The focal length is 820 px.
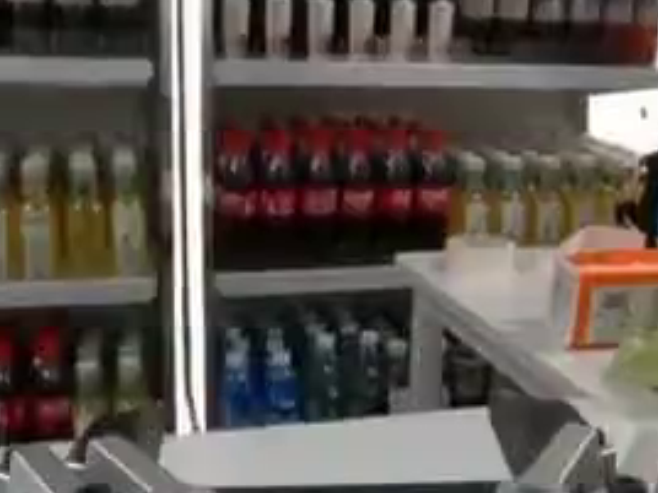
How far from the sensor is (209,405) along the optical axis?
1.337m

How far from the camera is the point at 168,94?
1193 millimetres

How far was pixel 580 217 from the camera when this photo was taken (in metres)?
1.563

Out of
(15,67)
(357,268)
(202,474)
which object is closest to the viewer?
(202,474)

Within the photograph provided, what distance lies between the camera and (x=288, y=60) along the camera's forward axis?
4.506 ft

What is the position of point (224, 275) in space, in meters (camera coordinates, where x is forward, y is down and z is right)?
(1.366, 0.049, -0.176)

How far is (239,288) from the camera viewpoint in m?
1.378

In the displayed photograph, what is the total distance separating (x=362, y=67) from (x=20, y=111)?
700 millimetres

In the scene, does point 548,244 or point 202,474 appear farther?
point 548,244

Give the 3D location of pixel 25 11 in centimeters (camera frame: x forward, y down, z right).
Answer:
(129.6, -38.0, -49.0)

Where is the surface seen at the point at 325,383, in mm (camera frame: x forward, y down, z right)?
(1460, 245, -8)

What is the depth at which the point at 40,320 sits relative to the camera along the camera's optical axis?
1492mm

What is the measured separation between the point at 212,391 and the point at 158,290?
0.188 metres

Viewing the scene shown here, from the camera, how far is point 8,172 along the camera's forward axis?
1.326 metres

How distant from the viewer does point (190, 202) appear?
1236 mm

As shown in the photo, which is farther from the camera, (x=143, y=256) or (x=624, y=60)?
(x=624, y=60)

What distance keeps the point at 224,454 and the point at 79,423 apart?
84.6cm

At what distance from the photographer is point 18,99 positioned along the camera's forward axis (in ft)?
5.229

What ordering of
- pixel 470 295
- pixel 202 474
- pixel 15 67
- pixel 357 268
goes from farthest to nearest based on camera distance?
pixel 357 268 → pixel 15 67 → pixel 470 295 → pixel 202 474

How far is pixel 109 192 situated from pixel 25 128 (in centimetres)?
37.4

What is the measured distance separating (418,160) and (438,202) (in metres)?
0.084

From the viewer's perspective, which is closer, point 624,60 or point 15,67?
point 15,67

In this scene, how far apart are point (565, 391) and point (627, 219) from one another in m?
0.656
